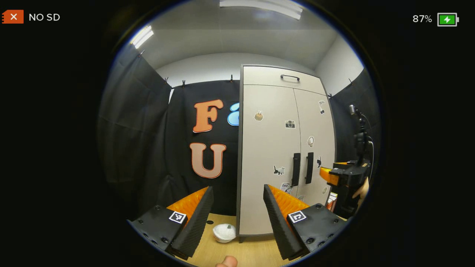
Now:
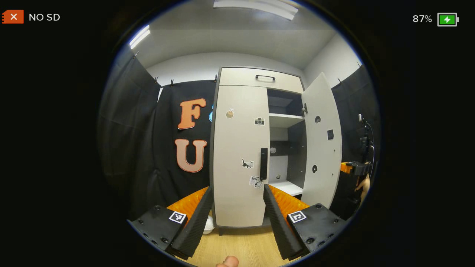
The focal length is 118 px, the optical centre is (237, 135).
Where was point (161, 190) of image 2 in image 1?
[174, 195]
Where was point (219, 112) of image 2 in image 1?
[246, 114]
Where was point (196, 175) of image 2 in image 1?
[213, 181]
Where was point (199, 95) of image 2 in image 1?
[215, 96]
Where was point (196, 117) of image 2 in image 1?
[213, 119]
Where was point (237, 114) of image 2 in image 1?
[266, 116]
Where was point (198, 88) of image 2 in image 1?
[213, 89]
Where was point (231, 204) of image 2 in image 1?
[257, 213]
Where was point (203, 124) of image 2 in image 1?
[221, 127]
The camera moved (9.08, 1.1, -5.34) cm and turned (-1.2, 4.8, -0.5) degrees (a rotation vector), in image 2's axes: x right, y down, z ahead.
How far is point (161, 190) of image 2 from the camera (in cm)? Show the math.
Match in image 1: (174, 195)
Lens distortion: too large to triangulate
Depth by eye ≈ 104.2 cm
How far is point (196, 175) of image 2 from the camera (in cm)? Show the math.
Match in image 1: (213, 181)
Lens distortion: too large to triangulate
Depth by eye ≈ 112.3 cm
